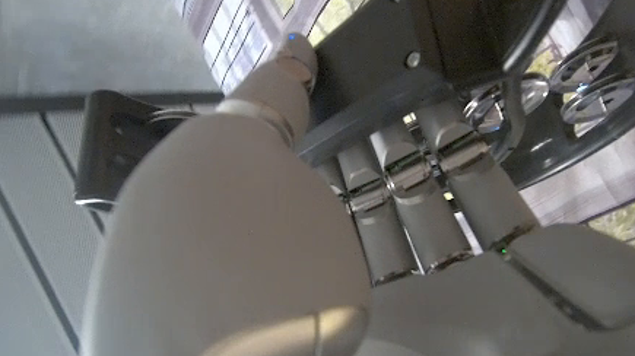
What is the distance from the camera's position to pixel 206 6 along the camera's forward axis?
0.881m

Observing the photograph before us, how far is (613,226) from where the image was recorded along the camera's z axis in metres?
0.411

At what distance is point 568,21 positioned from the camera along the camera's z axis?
15.27 inches

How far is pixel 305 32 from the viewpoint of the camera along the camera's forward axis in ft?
2.189

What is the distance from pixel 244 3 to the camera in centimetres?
77.4

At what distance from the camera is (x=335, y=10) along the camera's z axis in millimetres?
605

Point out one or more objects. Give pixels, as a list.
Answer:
- jingles (590, 85)
